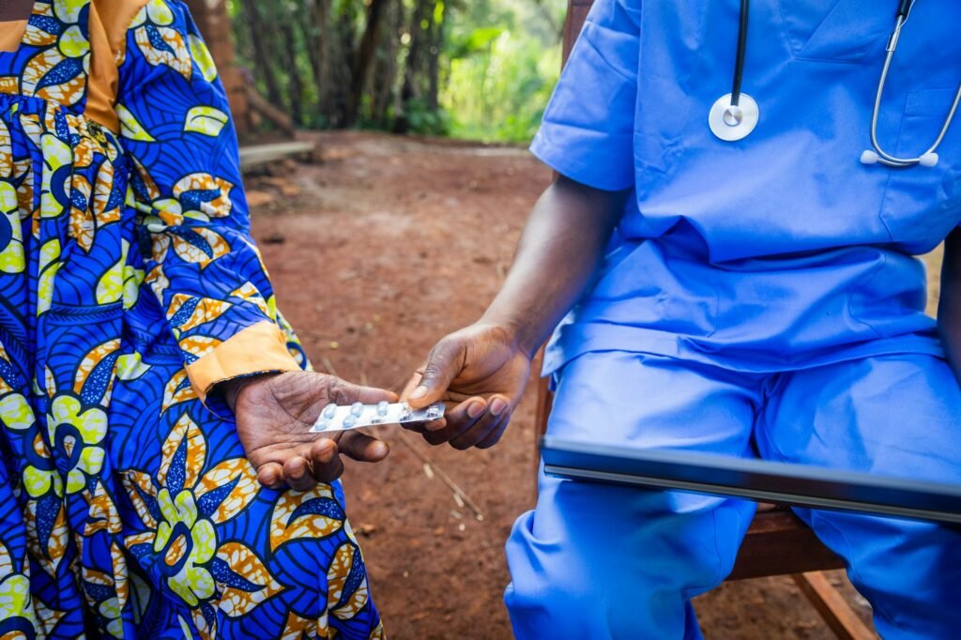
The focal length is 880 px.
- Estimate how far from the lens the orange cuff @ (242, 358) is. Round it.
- 0.69 m
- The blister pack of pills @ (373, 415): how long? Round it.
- 0.09 m
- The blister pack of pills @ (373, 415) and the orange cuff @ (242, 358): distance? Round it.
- 0.14 m
